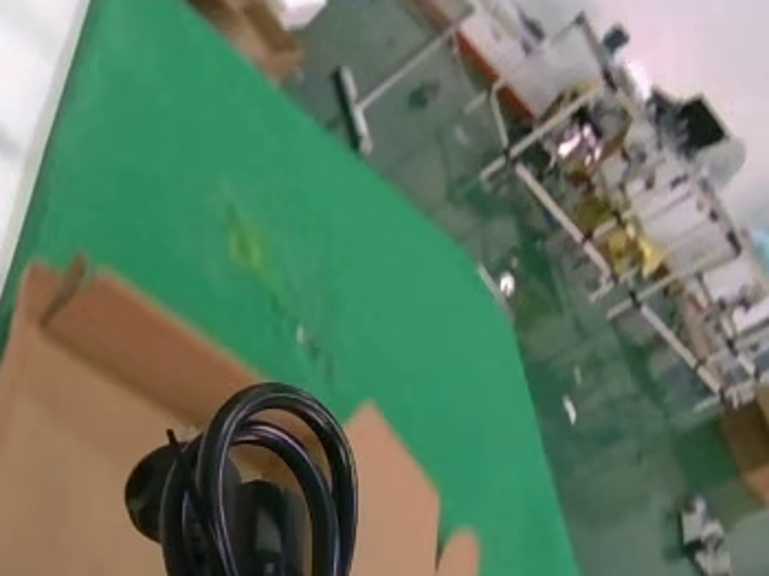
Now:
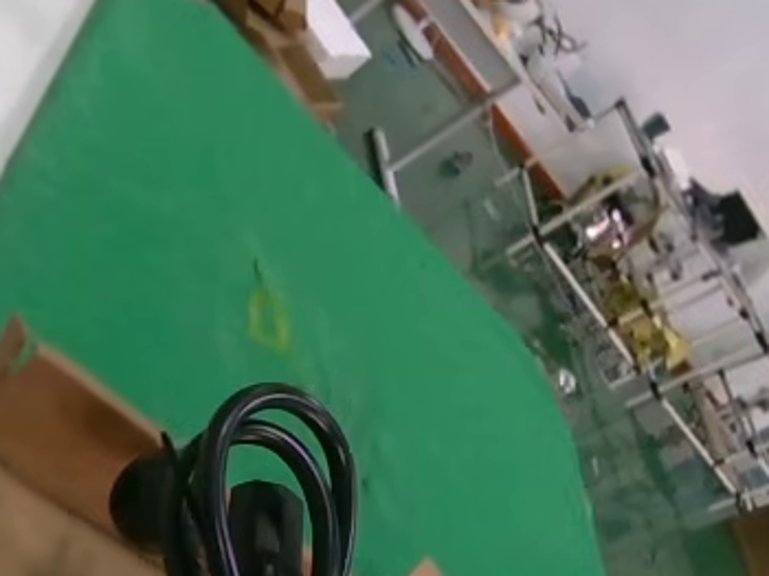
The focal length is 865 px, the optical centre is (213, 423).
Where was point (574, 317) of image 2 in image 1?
[551, 234]
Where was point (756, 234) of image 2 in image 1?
[722, 136]
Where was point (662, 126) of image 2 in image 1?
[621, 37]
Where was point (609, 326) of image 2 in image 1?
[585, 240]
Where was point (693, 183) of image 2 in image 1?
[655, 92]
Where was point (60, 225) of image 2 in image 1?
[87, 191]
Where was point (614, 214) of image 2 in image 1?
[585, 128]
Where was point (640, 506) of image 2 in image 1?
[630, 413]
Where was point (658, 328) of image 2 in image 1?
[631, 238]
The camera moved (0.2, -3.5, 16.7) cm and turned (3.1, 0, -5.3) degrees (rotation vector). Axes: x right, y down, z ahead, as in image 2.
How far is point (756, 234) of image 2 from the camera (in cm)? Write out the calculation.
Same point in image 1: (722, 136)
Lens distortion: too large to triangulate
Estimated depth ~ 389.4 cm
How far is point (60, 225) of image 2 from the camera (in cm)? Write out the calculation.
Same point in image 1: (87, 191)
Lens distortion: small
With the camera's turn undone = (87, 191) rotated by (-3.1, 0, 5.3) degrees = (108, 230)
Shift in x = 108 - 60 = 48 px
Pixels from centre = 108 - 213 = -105 px
Depth = (focal length * move right - pixels from centre * move ahead) / shift = (865 * 0.2 - (-105) * 16.7) / 48 = (173 - (-1753.5)) / 48 = 1926.5 / 48 = 40.1 cm
